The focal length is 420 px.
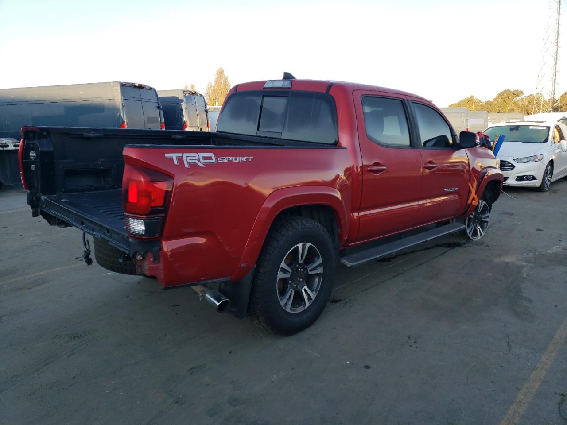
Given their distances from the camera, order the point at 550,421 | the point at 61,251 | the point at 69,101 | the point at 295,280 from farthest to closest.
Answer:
the point at 69,101
the point at 61,251
the point at 295,280
the point at 550,421

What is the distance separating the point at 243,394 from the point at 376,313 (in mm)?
1573

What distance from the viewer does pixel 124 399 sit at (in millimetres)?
2605

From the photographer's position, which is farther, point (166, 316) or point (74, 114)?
point (74, 114)

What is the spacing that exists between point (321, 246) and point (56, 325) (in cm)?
236

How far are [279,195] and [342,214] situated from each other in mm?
782

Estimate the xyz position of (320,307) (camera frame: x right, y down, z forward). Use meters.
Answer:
(0.32, 0.81, 3.55)

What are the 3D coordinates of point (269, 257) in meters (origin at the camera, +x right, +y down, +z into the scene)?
(-0.11, 0.33, 3.04)

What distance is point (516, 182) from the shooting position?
9.84 meters

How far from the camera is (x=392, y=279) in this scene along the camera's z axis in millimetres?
4566

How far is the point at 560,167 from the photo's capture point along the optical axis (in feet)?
35.4

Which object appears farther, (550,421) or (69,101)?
(69,101)

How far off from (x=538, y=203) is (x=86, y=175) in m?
8.70

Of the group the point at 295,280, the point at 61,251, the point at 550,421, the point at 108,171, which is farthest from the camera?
the point at 61,251

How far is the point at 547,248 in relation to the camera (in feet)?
18.6

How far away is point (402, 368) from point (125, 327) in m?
2.25

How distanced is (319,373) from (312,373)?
49mm

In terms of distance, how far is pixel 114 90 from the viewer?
42.5ft

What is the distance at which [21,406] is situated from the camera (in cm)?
255

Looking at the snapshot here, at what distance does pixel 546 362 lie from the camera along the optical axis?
3.01 meters

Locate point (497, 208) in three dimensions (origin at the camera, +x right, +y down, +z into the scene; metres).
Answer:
(4.31, -0.08, 8.37)

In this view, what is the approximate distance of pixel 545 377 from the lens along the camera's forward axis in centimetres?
283

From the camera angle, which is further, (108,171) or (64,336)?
(108,171)
